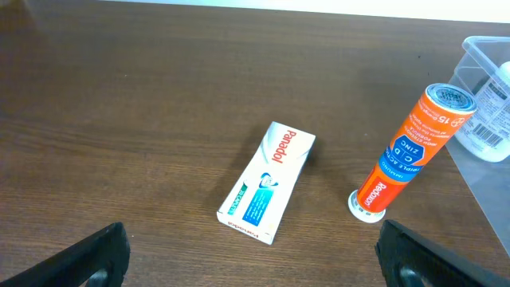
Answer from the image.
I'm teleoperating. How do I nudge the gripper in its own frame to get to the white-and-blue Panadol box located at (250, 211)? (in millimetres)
Shift 4 mm left, 72 mm down and 97 mm forward.
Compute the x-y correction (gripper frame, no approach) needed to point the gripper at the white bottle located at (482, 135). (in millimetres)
To line the gripper up with the white bottle located at (482, 135) in its own frame, it should move 234 mm right and 36 mm down.
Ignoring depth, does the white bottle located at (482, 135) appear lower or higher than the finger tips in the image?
In the image, the white bottle located at (482, 135) appears higher than the finger tips.
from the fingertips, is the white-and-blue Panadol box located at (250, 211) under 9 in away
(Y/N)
Y
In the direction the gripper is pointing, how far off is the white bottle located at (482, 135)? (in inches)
It's 6.7 in.
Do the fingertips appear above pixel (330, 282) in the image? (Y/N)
Y.
